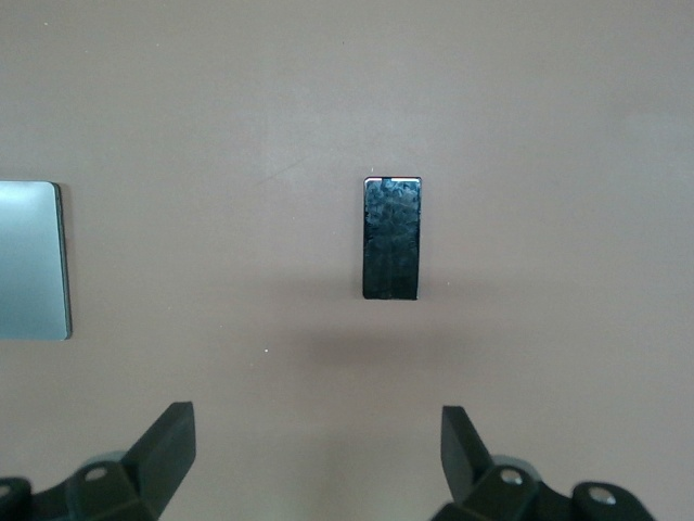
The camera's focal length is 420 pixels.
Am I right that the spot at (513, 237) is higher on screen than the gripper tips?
Yes.
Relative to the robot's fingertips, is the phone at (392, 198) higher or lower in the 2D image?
In the 2D image, the phone at (392, 198) appears higher than the robot's fingertips.
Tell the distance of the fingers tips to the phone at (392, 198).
15.7in in a straight line.
